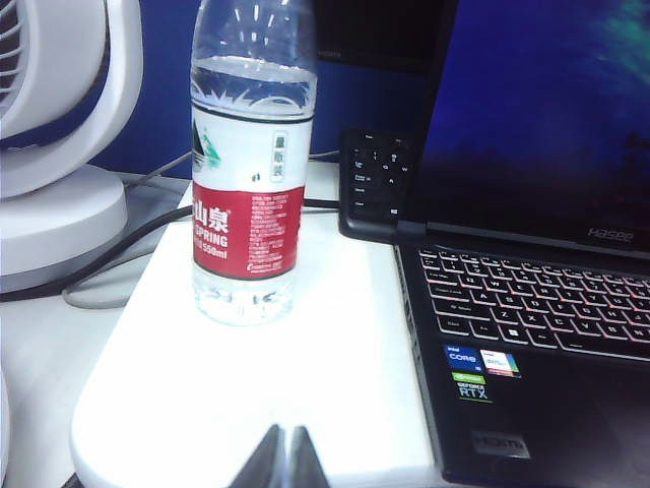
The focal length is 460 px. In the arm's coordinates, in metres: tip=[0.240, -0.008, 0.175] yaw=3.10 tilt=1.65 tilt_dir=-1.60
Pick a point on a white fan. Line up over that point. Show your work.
White fan: at (73, 61)
Spot straight below the gripper: below the picture
Gap right in the picture ≈ -0.185 m
Gap up in the picture ≈ 0.286 m
Picture right, in the arm's axes = (cos(yaw), sin(yaw)) = (cos(3.10), sin(3.10)) = (-0.999, 0.042)
Picture up, in the arm's axes = (-sin(yaw), cos(yaw)) = (-0.042, -0.999)
Move = gap right × picture right + gap up × picture up = -0.185 × (-0.999, 0.042) + 0.286 × (-0.042, -0.999) = (0.173, -0.293) m
Goal = tip + move = (0.240, -0.008) + (0.173, -0.293) = (0.413, -0.301) m
Distance to move = √(0.173² + (-0.293)²) = 0.340 m
Lined up before the move (within 0.02 m)? 0.340 ≥ 0.02, so no
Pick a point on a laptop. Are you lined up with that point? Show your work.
Laptop: at (527, 336)
Spot straight below the gripper: below the picture
Gap right in the picture ≈ 0.137 m
Gap up in the picture ≈ 0.168 m
Picture right, in the arm's axes = (cos(yaw), sin(yaw)) = (cos(3.10), sin(3.10)) = (-0.999, 0.042)
Picture up, in the arm's axes = (-sin(yaw), cos(yaw)) = (-0.042, -0.999)
Move = gap right × picture right + gap up × picture up = 0.137 × (-0.999, 0.042) + 0.168 × (-0.042, -0.999) = (-0.144, -0.162) m
Goal = tip + move = (0.240, -0.008) + (-0.144, -0.162) = (0.096, -0.170) m
Distance to move = √((-0.144)² + (-0.162)²) = 0.217 m
Lined up (within 0.02 m)? 0.217 ≥ 0.02, so no
